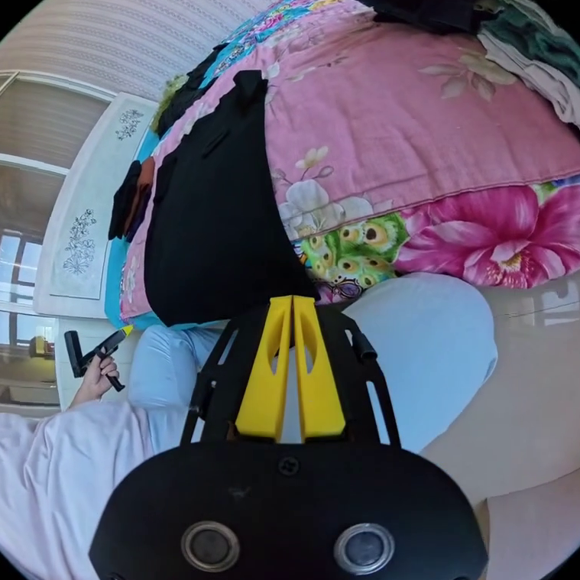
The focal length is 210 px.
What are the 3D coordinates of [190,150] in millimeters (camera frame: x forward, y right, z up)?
(507, -285, 404)

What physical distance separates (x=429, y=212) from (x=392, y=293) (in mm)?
87

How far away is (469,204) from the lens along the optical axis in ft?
0.482

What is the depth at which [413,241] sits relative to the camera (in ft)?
0.618

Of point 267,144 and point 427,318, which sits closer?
point 427,318

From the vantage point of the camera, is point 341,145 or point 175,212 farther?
point 175,212

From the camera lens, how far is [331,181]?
220mm

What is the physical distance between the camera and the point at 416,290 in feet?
0.607

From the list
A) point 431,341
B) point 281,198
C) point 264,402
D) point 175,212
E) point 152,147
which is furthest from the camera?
point 152,147

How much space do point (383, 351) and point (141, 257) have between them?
29.16 inches

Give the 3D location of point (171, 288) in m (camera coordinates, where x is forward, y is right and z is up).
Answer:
(0.455, -0.275, 0.005)

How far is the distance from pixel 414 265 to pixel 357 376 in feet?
0.592

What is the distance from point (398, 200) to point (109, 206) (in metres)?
1.686

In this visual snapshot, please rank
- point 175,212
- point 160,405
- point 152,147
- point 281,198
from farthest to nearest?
point 152,147 > point 175,212 > point 160,405 > point 281,198

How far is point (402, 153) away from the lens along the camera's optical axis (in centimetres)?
17.4

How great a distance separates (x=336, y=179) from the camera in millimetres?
216

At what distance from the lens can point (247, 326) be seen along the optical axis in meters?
0.096

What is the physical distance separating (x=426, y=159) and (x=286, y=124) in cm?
21.4

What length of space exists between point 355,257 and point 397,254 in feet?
0.149

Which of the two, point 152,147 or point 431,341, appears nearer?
point 431,341

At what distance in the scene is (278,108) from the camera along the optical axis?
11.48 inches

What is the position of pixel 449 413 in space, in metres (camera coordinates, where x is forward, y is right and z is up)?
(0.131, 0.134, -0.102)

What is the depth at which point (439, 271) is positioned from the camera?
0.648ft
